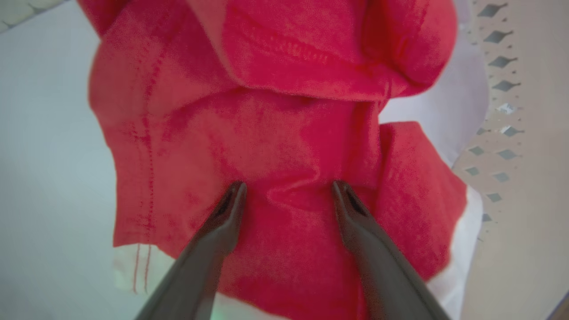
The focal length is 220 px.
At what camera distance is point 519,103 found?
0.100 meters

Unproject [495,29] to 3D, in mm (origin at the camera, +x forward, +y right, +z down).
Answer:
(93, 97, -65)

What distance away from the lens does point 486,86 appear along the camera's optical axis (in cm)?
10.9

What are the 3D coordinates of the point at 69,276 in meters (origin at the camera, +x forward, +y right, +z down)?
(0.125, -0.132, 0.065)

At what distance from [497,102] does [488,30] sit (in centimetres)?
3.7

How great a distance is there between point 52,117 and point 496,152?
24.4 centimetres

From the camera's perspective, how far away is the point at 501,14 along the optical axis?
0.088 m

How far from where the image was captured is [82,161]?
0.117 meters

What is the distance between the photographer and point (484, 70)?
10.6 cm

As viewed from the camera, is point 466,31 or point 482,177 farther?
point 482,177

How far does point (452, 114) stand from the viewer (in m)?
0.125

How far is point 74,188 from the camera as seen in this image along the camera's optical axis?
0.388ft

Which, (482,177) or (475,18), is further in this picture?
(482,177)

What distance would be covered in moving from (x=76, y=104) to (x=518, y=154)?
23.5cm

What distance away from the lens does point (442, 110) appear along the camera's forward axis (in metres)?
0.126

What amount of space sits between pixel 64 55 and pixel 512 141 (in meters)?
0.230

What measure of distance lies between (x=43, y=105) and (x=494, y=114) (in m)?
0.235

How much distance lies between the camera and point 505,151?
0.113 meters

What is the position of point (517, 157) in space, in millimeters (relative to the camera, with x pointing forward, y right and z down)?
(109, 123, -6)
